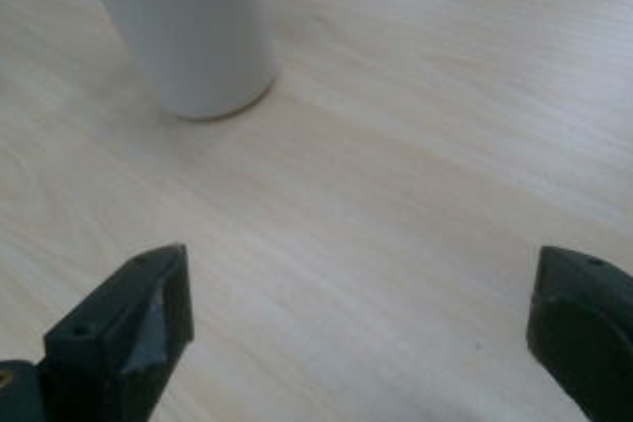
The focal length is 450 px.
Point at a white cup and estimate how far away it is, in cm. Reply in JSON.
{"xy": [195, 36], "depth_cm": 19.8}
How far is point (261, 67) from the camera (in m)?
0.227
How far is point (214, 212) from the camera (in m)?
0.197
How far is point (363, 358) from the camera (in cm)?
14.9
